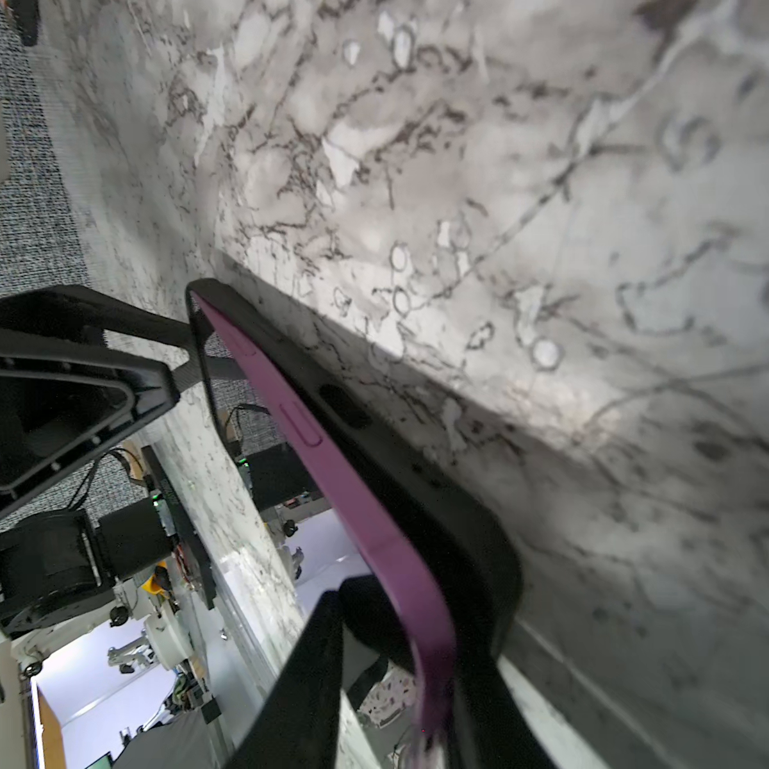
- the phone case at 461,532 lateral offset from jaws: 1.3 centimetres right
